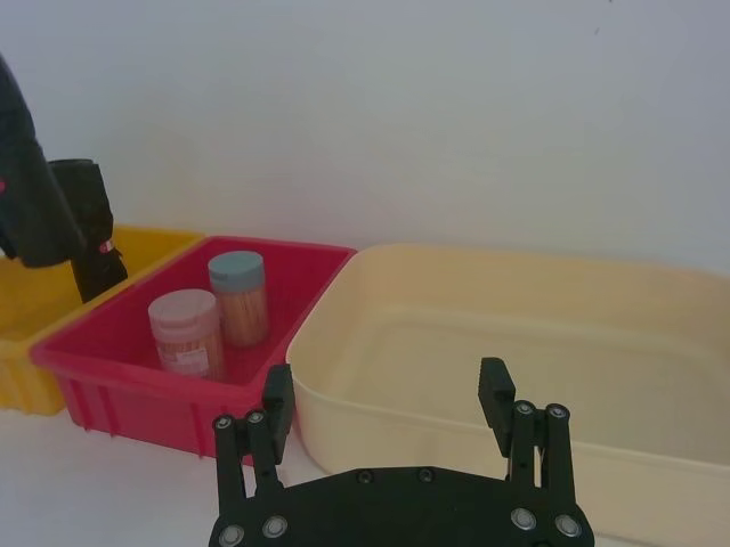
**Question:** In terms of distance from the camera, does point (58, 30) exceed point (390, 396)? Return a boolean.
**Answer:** True

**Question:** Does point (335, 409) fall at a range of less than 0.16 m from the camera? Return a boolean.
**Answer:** False

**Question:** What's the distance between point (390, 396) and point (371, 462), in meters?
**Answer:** 0.106 m

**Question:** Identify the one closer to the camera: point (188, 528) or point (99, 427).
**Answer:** Point (188, 528)

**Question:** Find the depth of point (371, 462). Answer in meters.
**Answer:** 0.271 m

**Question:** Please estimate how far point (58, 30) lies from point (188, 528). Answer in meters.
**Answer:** 0.566 m

